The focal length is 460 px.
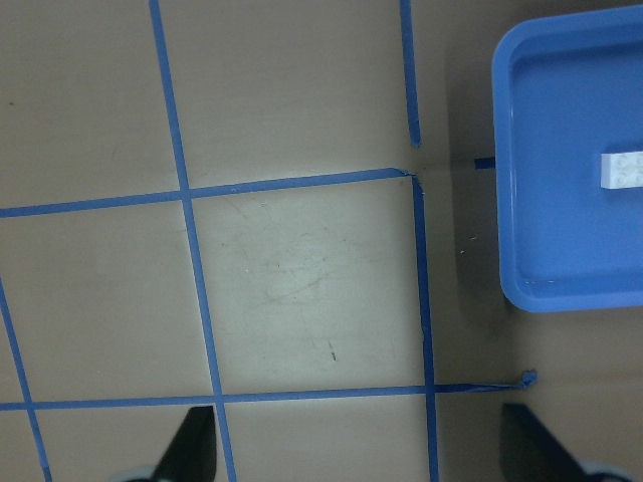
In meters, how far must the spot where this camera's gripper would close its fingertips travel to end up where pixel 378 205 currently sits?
0.331

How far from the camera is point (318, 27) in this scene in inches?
17.51

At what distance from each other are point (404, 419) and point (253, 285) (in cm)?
22.7

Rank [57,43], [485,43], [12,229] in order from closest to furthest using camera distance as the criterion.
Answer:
1. [485,43]
2. [57,43]
3. [12,229]

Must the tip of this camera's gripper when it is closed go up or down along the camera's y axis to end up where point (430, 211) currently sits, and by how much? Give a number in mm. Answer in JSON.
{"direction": "up", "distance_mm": 88}

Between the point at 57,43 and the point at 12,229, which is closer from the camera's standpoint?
the point at 57,43

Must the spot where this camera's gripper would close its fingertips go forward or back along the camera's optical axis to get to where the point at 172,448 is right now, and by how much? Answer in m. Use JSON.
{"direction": "back", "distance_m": 0.042}

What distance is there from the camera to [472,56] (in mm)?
436

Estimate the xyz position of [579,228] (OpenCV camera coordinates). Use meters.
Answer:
(0.250, -0.012, 0.458)

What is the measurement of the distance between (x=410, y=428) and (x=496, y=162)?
1.009 ft

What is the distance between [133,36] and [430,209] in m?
0.345

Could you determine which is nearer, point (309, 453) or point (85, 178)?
point (85, 178)

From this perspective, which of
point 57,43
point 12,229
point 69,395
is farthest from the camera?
point 69,395

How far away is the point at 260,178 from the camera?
482mm

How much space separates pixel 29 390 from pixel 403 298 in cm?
46.7

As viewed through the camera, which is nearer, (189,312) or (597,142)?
(597,142)

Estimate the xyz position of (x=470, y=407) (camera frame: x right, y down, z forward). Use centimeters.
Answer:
(15.9, 18.4, 51.2)

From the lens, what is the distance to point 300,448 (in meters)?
0.545

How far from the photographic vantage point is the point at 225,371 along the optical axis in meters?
0.533

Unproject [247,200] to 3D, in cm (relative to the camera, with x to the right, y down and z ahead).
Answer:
(-8.2, -4.2, 48.8)

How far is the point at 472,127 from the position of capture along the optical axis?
45.0cm

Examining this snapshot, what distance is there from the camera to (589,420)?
50.1 cm

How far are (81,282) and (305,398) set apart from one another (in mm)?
287

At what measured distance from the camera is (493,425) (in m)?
0.513

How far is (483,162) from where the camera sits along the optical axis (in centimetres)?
45.6

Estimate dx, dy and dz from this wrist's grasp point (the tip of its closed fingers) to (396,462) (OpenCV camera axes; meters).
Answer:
(0.069, 0.198, 0.376)
